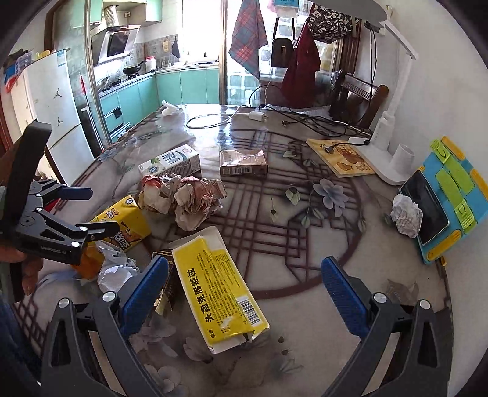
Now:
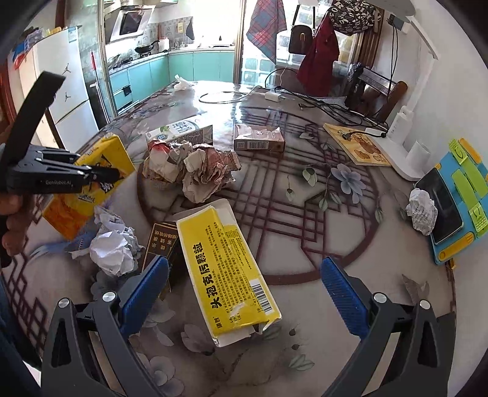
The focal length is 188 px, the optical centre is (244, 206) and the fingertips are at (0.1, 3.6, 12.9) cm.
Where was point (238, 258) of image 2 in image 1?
[227, 279]
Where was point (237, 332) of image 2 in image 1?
[228, 340]
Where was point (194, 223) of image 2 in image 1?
[187, 252]
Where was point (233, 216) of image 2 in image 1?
[222, 241]
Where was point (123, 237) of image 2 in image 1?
[127, 271]
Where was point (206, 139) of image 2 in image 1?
[194, 167]
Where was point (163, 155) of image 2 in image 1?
[155, 190]
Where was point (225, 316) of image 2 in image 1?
[217, 328]
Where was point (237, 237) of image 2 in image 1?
[226, 259]
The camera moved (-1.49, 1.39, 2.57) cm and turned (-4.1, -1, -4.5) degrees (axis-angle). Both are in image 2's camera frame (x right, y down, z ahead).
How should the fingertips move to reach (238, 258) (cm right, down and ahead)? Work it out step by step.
In image 1: (227, 279)
Lens distortion: too large to triangulate
Estimated depth ≈ 18.1 cm
Right of the camera ≈ -0.6 cm
Down from the camera ≈ 5.2 cm
From the fingertips = (right, down, depth) − fingertips = (-0.6, 5.2, 18.1) − (0.1, 3.6, 12.9) = (-0.7, 1.6, 5.2) cm
Between the fingers? no
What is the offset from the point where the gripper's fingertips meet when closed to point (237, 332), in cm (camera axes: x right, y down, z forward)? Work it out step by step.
In image 1: (228, 340)
Lens distortion: too large to triangulate
Estimated depth ≈ 11.5 cm
Right of the camera ≈ -0.5 cm
Down from the camera ≈ 9.2 cm
From the fingertips = (right, down, depth) − fingertips = (-0.5, 9.2, 11.5) − (0.1, 3.6, 12.9) = (-0.6, 5.6, -1.4) cm
Between the fingers? no
